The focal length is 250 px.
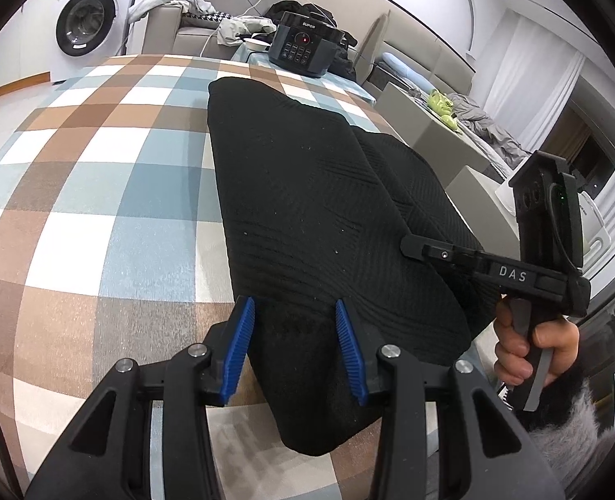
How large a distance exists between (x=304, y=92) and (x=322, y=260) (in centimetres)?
48.1

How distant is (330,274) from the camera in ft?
0.53

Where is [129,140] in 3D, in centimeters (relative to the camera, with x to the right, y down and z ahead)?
(-19.0, -11.7, 20.4)

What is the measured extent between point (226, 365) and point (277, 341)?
55 mm

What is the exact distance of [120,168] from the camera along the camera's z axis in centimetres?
18.1

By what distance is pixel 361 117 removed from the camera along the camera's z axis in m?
0.54

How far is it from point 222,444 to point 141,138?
0.944ft

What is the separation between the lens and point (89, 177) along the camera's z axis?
6.29 inches

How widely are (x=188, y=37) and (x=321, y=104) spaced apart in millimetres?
1294

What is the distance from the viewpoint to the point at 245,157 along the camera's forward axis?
19.5cm

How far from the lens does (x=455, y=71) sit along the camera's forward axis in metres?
2.29

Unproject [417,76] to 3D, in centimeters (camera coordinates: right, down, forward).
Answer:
(121.5, -183.9, 207.5)

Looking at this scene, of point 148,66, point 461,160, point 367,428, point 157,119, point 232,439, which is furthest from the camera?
point 461,160

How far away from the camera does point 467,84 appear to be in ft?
7.92

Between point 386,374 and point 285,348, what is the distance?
0.07m

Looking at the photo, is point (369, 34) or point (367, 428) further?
point (369, 34)

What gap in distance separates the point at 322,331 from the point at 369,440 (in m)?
0.10

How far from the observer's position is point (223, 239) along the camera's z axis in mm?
191

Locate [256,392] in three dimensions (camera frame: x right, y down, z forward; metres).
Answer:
(-0.030, 0.088, 0.136)

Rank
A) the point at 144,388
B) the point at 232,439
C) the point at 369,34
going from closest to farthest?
the point at 144,388, the point at 232,439, the point at 369,34

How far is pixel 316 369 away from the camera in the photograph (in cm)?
12.6

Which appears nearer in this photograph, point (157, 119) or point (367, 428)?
point (367, 428)

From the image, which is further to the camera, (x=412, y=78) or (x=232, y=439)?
(x=412, y=78)
